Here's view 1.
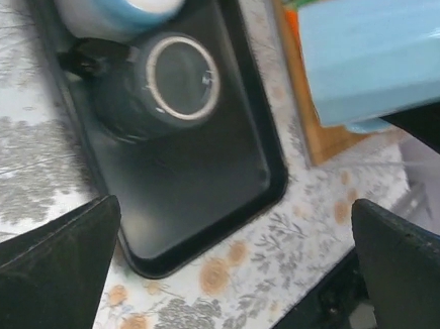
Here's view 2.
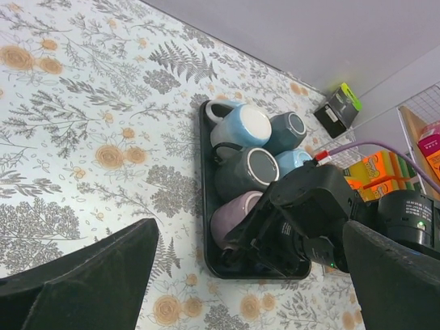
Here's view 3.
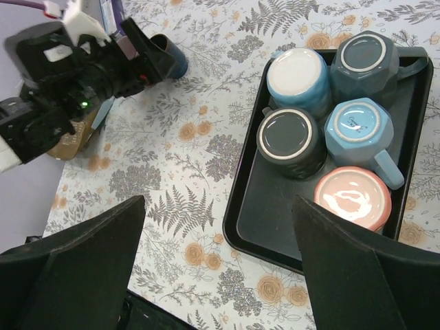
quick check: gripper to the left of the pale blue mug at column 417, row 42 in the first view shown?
Yep.
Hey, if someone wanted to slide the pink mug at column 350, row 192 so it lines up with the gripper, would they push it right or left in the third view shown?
Left.
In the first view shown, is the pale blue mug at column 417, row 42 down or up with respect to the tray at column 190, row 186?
Up.
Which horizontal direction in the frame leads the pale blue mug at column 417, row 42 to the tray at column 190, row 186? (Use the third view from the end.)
Left.
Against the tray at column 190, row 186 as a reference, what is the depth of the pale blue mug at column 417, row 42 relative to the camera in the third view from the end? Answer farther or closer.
Closer.
